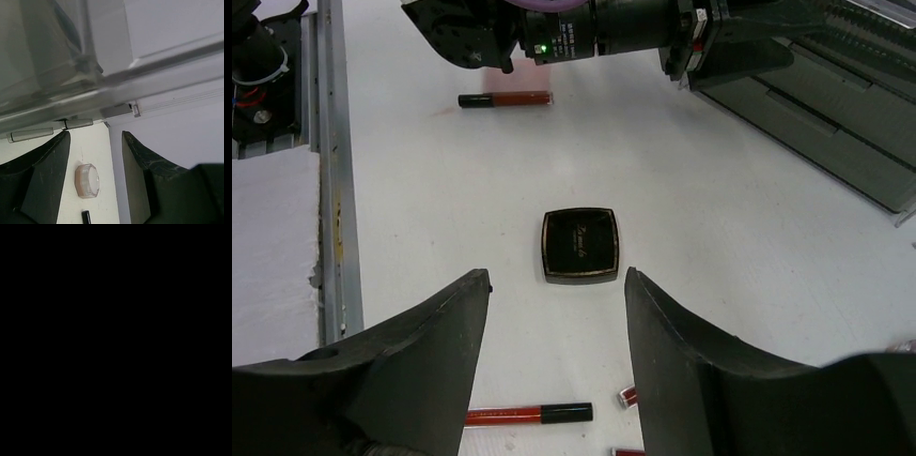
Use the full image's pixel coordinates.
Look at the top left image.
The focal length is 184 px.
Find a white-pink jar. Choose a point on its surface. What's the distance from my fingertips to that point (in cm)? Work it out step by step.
Where the fingertips would meet: pixel (94, 134), depth ~ 14.9 cm
White-pink jar: pixel (86, 180), depth ~ 35.7 cm
Forward = object depth - fingertip depth = 35.7 - 14.9 = 20.8 cm
Right of the fingertips ~ -2.5 cm
Down from the fingertips ~ 11.4 cm
Straight-line distance = sqrt(forward**2 + right**2 + down**2) = sqrt(20.8**2 + (-2.5)**2 + 11.4**2) = 23.9 cm
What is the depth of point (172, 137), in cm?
71.9
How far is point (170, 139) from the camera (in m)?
0.718
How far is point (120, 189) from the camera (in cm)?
68.5
